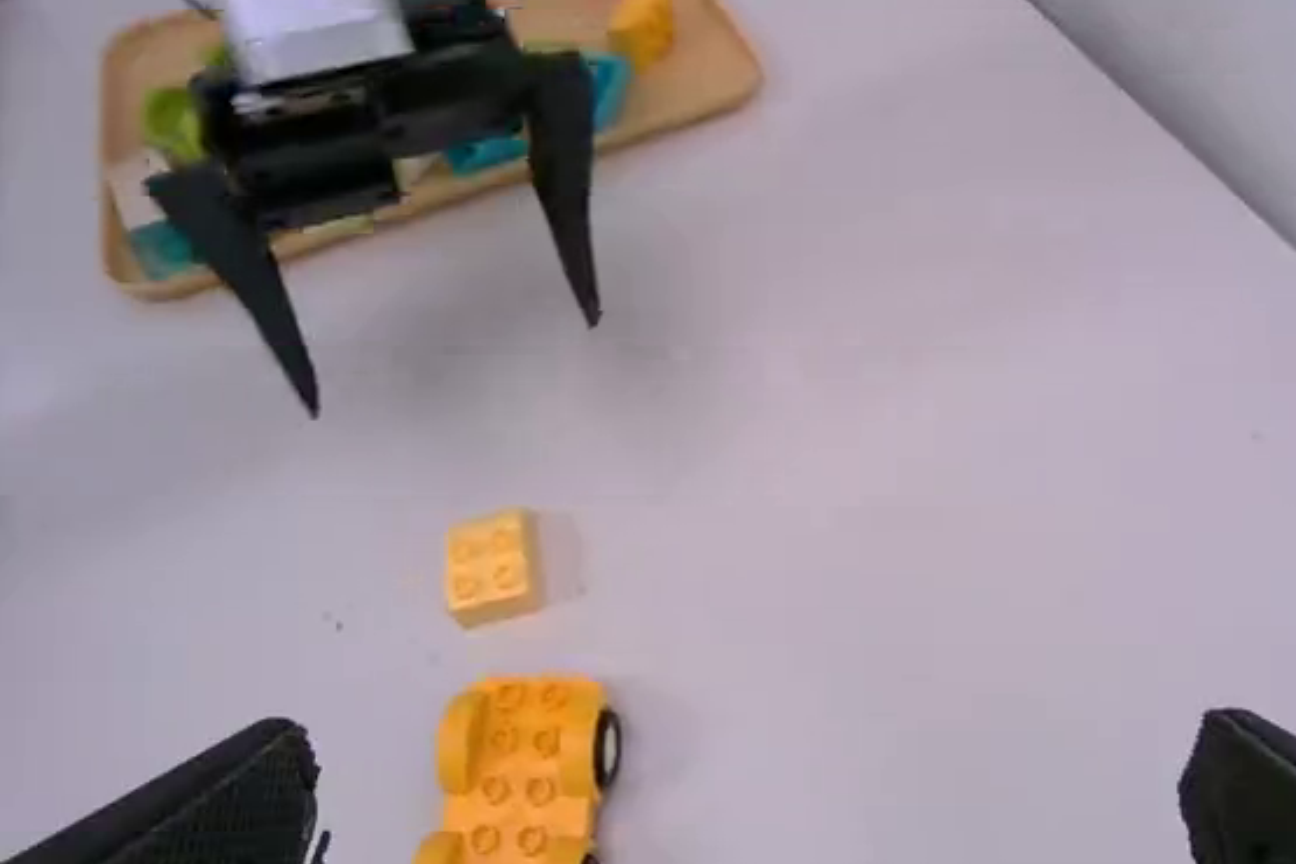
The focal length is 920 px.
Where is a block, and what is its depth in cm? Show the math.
Position in the image: (491, 549)
Opposite edges: (493, 514), (493, 619)
Apparent size = 619 − 514 = 105 px
Actual size ≈ 4.2 cm
Depth = focal length × actual size / apparent size = 920 × 4.2 / 105 = 36.8 cm
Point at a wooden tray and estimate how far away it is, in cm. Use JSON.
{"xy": [708, 75], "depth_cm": 54.5}
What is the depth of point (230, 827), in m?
0.080
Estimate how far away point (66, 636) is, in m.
0.381
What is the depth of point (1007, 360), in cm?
41.8
